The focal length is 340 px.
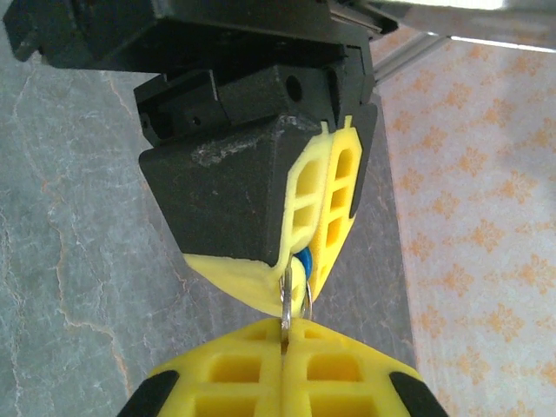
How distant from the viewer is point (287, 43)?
72 mm

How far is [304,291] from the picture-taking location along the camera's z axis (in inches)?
4.28

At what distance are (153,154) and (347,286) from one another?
51.9cm

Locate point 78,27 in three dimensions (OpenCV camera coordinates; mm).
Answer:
(-37, -33, 62)

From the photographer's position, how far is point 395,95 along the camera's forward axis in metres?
0.79

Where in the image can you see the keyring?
[304, 261]

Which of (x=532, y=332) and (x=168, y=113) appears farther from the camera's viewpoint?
(x=532, y=332)

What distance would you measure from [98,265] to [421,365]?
58.8 centimetres

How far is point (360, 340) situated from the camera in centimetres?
56.2

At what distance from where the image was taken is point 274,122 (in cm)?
7.3

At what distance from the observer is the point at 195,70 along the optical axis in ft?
0.28

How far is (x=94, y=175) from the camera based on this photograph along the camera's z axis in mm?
377

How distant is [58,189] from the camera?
1.155 ft

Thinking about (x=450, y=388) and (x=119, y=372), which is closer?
(x=119, y=372)

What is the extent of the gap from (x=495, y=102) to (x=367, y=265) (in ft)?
1.24

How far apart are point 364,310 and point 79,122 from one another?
1.661ft

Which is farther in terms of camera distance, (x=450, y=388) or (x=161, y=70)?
(x=450, y=388)

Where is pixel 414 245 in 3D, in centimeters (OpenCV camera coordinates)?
(27.2, 8.1, 69.1)
